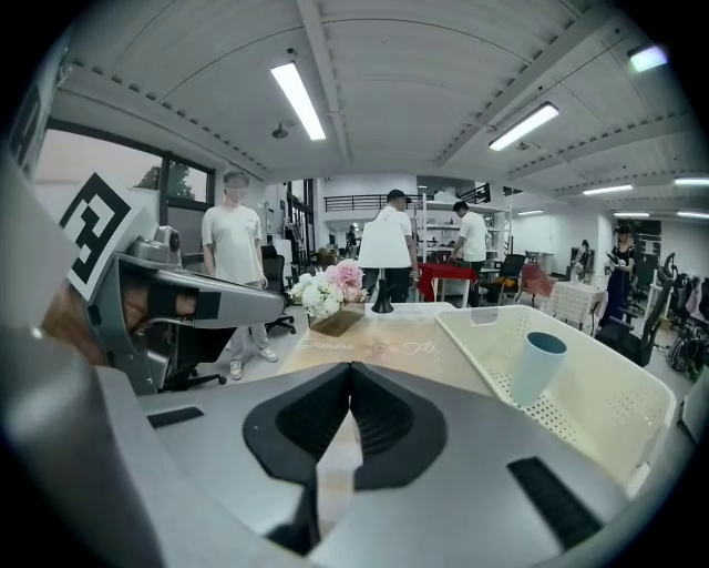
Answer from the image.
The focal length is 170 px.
Q: Which is further off, pixel 297,259 or pixel 390,237?
A. pixel 297,259
B. pixel 390,237
A: A.
Q: Which is further off, pixel 500,230 or pixel 335,139?
A. pixel 500,230
B. pixel 335,139
A: A.
Q: Which is further off, pixel 465,216 or pixel 247,161?
A. pixel 247,161
B. pixel 465,216
A: A.
